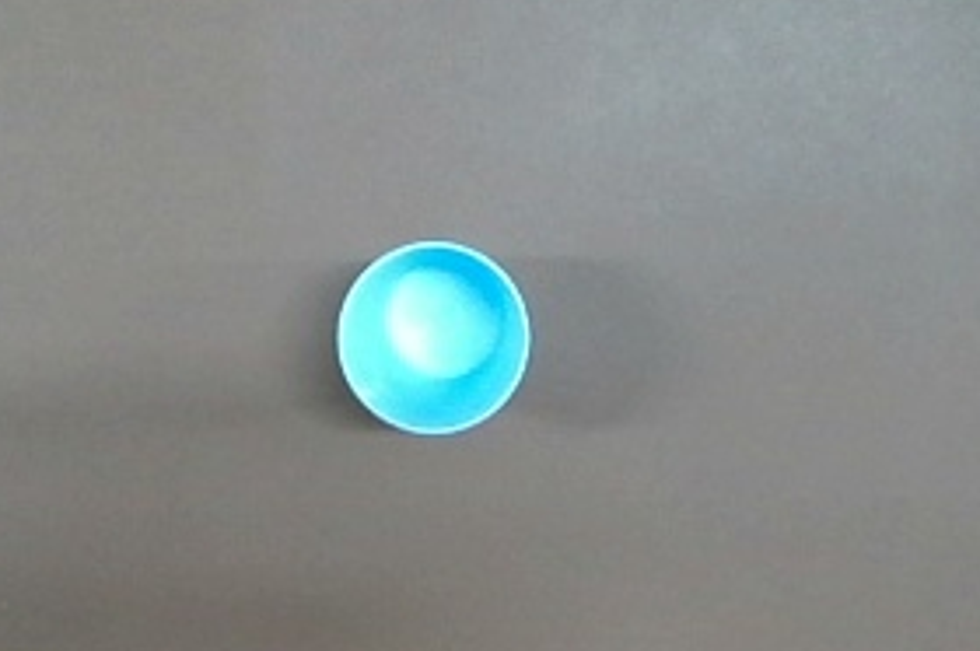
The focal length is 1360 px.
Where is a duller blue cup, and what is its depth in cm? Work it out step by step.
Location: (435, 330)
Opposite edges: (337, 337), (530, 337)
Apparent size = 530 − 337 = 193 px
True size ≈ 8.4 cm
Distance from the camera = focal length × true size ÷ apparent size = 1360 × 8.4 ÷ 193 = 59.2 cm
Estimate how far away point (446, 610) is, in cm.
65.2
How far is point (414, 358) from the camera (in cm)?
61.0
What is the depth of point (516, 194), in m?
0.603
